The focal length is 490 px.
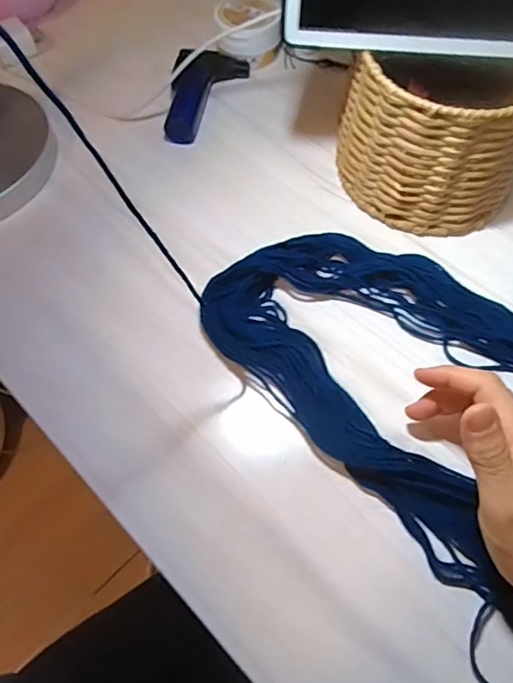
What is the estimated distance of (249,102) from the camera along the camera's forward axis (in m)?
0.486

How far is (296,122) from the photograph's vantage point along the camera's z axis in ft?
1.537

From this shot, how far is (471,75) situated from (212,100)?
25.6 cm

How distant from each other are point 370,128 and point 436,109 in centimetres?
6.0

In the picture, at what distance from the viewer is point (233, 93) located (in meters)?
0.494

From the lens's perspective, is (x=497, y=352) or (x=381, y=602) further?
(x=497, y=352)

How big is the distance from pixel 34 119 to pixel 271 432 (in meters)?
0.362

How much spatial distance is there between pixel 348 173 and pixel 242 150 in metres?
0.105

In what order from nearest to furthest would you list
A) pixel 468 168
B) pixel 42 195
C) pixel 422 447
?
pixel 422 447
pixel 468 168
pixel 42 195

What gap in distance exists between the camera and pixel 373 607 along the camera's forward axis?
28.1cm

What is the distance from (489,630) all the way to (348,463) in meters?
0.113

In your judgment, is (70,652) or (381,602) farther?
(70,652)

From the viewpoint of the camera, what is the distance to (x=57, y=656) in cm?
50.6

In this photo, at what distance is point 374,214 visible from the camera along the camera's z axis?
40.6 cm

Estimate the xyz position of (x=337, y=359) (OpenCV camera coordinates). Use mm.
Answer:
(57, 12, 343)

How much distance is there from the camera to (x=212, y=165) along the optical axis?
0.445 meters

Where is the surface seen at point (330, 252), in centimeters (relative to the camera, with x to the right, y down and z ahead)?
(5.7, -6.8, 37.8)

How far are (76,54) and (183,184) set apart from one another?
24.4 centimetres

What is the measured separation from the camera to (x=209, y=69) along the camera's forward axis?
1.570ft

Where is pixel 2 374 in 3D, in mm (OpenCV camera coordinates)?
(-180, 24, 349)

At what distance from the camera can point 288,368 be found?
1.087 ft

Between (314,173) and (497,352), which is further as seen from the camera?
(314,173)

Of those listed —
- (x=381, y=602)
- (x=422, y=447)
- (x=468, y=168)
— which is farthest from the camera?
(x=468, y=168)
